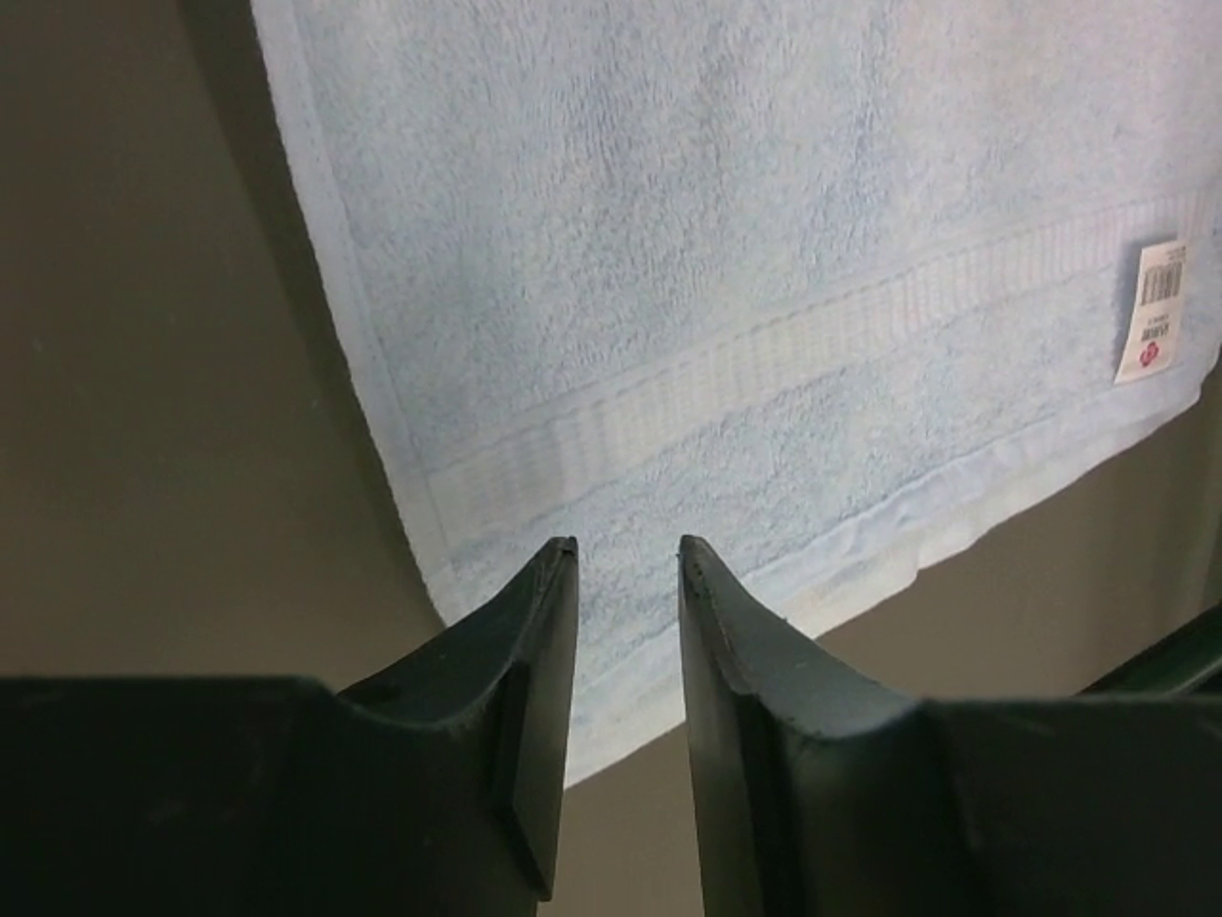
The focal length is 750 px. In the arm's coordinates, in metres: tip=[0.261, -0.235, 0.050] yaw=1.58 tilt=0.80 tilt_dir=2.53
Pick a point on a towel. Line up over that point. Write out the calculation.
Towel: at (766, 277)
Where the gripper would land: (553, 510)
Offset right in the image ≈ 0.059 m
Offset up in the image ≈ 0.052 m
Image right, in the arm's axes = (cos(yaw), sin(yaw)) = (cos(1.58), sin(1.58)) = (-0.009, 1.000)
Image up, in the arm's axes = (-sin(yaw), cos(yaw)) = (-1.000, -0.009)
Move = offset right × image right + offset up × image up = 0.059 × (-0.009, 1.000) + 0.052 × (-1.000, -0.009) = (-0.053, 0.059) m
Goal = tip + move = (0.261, -0.235) + (-0.053, 0.059) = (0.208, -0.176) m
Distance to move = √((-0.053)² + 0.059²) = 0.079 m
Lined up before moving (within 0.02 m)? 0.079 ≥ 0.02, so no
